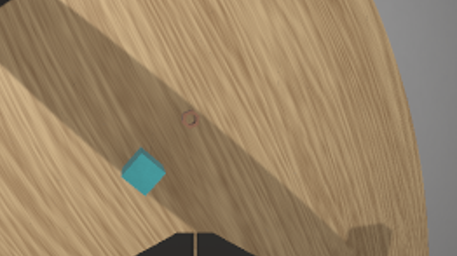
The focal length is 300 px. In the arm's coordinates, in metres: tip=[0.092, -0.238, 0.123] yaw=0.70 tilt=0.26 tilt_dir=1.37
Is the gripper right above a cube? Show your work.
Cube: at (143, 171)
Going straight down, the gripper lands at: (158, 151)
Gap right in the image: about -0.016 m
Gap up in the image: about -0.011 m
Image right, in the arm's axes = (cos(yaw), sin(yaw)) = (cos(0.70), sin(0.70)) = (0.765, 0.644)
Image up, in the arm's axes = (-sin(yaw), cos(yaw)) = (-0.644, 0.765)
Move = gap right * image right + gap up * image up = -0.016 * (0.765, 0.644) + (-0.011) * (-0.644, 0.765) = (-0.005, -0.019) m
Goal = tip + move = (0.092, -0.238) + (-0.005, -0.019) = (0.087, -0.257) m
Length of the move = sqrt((-0.005)^2 + (-0.019)^2) = 0.01965 m
Lined up (within 0.02 m)? 0.01965 < 0.02, so yes
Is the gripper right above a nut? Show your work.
Nut: at (194, 122)
Going straight down, the gripper lands at: (158, 151)
Gap right in the image: about 0.036 m
Gap up in the image: about 0.029 m
Image right, in the arm's axes = (cos(yaw), sin(yaw)) = (cos(0.70), sin(0.70)) = (0.765, 0.644)
Image up, in the arm's axes = (-sin(yaw), cos(yaw)) = (-0.644, 0.765)
Move = gap right * image right + gap up * image up = 0.036 * (0.765, 0.644) + 0.029 * (-0.644, 0.765) = (0.009, 0.045) m
Goal = tip + move = (0.092, -0.238) + (0.009, 0.045) = (0.101, -0.193) m
Length of the move = sqrt(0.009^2 + 0.045^2) = 0.046 m
Lined up (within 0.02 m)? 0.046 >= 0.02, so no
